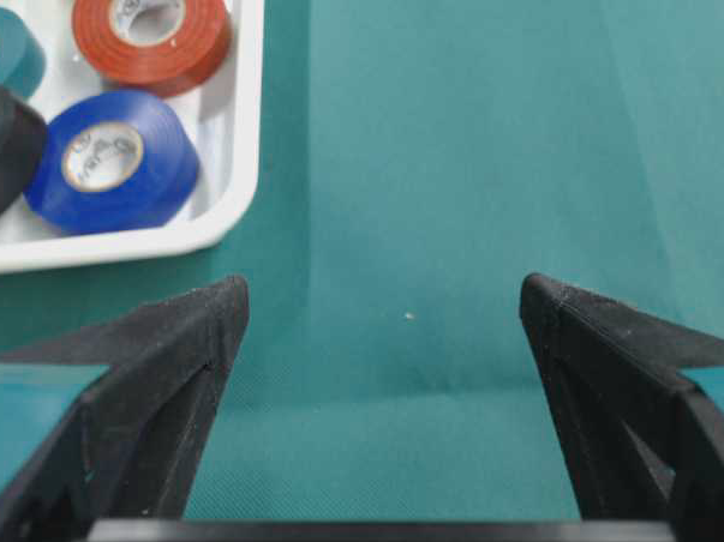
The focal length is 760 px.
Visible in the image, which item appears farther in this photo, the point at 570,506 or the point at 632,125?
the point at 632,125

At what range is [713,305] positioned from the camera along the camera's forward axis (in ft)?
0.95

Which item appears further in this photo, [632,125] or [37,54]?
[37,54]

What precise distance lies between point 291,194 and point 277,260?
0.110 ft

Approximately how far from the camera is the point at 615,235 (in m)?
0.31

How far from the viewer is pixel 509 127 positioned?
0.34 meters

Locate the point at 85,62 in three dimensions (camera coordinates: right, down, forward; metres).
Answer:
(-0.142, -0.107, 0.391)

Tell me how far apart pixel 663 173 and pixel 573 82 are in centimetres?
6.1

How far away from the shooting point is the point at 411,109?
35.3 centimetres

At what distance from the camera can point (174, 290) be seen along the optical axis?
0.32 meters

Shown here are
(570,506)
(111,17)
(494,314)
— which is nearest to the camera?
(570,506)

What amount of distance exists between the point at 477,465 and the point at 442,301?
66 millimetres

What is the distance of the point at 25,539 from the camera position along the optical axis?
0.09 m

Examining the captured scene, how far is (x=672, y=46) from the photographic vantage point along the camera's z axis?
1.148 ft

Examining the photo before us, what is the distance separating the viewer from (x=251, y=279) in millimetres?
321

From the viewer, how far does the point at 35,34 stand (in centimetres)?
40.7

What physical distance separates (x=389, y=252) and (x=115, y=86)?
0.17 m

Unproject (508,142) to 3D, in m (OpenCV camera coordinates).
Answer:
(0.065, -0.057, 0.337)

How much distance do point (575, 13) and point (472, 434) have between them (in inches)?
8.39

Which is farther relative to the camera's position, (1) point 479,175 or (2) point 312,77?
(2) point 312,77

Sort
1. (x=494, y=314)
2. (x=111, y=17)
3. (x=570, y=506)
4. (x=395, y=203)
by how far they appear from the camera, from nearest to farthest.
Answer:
1. (x=570, y=506)
2. (x=494, y=314)
3. (x=395, y=203)
4. (x=111, y=17)

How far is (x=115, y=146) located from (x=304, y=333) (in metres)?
0.13

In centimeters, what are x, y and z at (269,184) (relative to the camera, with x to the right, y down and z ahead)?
(-4.2, -3.9, 34.3)
